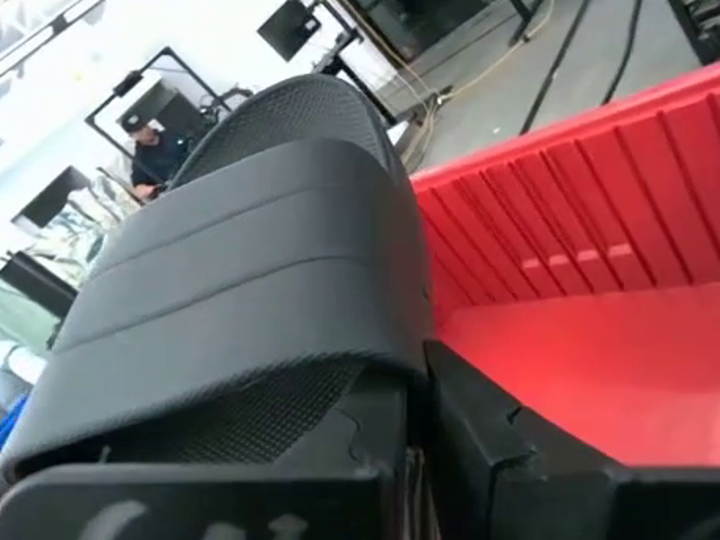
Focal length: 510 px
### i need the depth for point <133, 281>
Roughly 12.0 centimeters from the viewpoint.

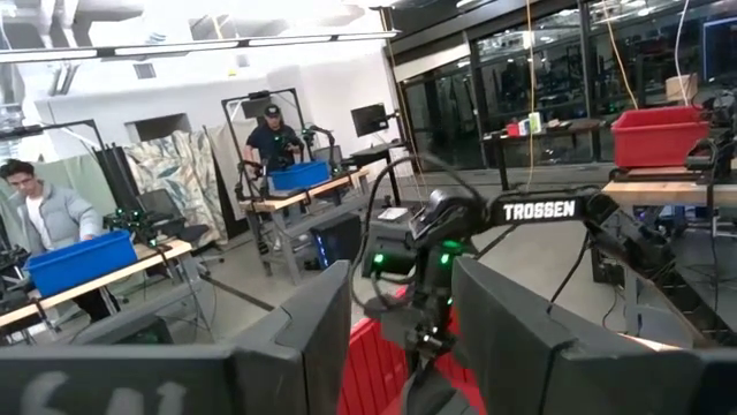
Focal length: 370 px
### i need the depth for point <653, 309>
Roughly 184.2 centimeters from the viewpoint.

